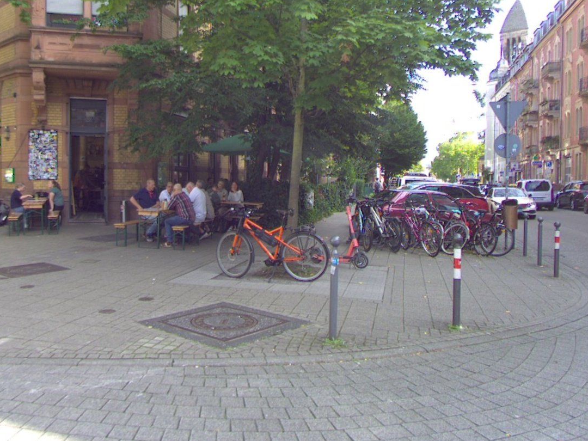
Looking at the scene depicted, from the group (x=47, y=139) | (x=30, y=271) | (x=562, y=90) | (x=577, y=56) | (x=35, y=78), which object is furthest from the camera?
(x=562, y=90)

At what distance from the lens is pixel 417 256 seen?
1132 centimetres

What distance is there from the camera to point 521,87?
7458 centimetres

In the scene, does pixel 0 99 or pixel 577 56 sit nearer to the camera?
pixel 0 99

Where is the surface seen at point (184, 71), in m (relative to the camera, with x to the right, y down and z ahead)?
(-2.28, -2.97, 10.86)

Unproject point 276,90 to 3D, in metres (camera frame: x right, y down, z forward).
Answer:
(-0.51, -3.47, 14.94)

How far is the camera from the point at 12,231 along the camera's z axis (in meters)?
13.2

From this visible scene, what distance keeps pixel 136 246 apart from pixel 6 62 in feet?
27.1

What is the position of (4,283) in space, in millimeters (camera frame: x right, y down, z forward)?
(-4030, 858, 7092)

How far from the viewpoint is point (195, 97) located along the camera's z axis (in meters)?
12.3

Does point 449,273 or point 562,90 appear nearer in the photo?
point 449,273

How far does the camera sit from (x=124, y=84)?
15393 mm

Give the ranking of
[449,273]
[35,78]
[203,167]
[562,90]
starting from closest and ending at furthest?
[449,273], [35,78], [203,167], [562,90]

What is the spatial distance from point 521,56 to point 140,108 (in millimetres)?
68284

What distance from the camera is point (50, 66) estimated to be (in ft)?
44.7

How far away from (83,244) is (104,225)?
382 cm

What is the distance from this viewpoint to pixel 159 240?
38.9 feet

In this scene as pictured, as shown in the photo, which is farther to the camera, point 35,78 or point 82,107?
point 82,107

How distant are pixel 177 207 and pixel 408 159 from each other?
7061 centimetres

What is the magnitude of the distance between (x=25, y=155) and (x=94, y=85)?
9.19 ft

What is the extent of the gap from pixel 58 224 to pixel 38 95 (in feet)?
11.5

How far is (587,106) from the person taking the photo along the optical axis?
4646 centimetres

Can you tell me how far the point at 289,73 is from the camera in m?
8.27
